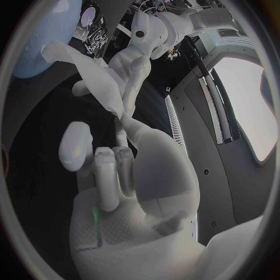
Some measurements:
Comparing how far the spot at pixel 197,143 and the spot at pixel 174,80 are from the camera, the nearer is the spot at pixel 197,143.
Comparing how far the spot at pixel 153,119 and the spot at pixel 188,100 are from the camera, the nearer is the spot at pixel 153,119.
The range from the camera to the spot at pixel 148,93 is 1.70 meters.
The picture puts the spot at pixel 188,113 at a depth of 1.65 meters.
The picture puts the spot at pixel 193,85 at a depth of 1.73 meters.
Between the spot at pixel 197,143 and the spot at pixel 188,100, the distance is 1.07 meters.
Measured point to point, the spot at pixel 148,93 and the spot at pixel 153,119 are 0.70 meters apart.
